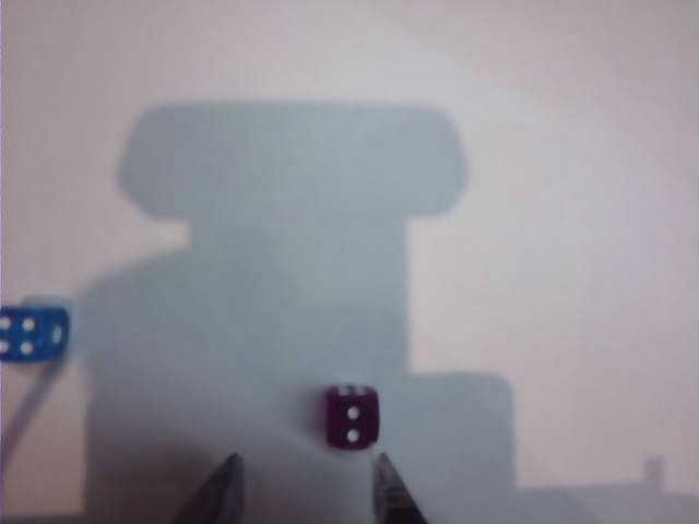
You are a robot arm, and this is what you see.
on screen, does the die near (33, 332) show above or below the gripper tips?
Above
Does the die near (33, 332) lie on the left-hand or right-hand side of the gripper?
Left
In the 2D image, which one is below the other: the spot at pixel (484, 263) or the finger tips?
The finger tips
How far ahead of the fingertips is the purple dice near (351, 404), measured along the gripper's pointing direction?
~0.6 in
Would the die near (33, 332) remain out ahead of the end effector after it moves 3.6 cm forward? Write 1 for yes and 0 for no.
0
